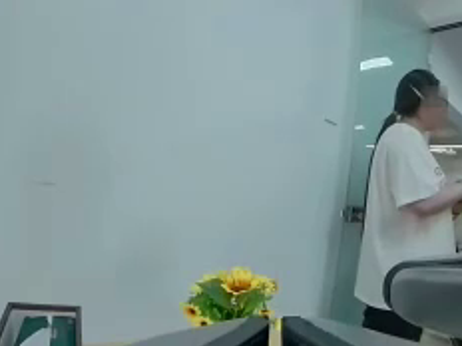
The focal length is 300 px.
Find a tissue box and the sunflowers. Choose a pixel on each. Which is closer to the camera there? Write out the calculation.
Tissue box: pixel (34, 337), depth ≈ 32.8 cm
Sunflowers: pixel (231, 295), depth ≈ 54.8 cm
Depths: 32.8 < 54.8
Closer to the camera: tissue box
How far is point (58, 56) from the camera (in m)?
0.664
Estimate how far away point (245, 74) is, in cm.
104.4
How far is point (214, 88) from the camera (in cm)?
96.8
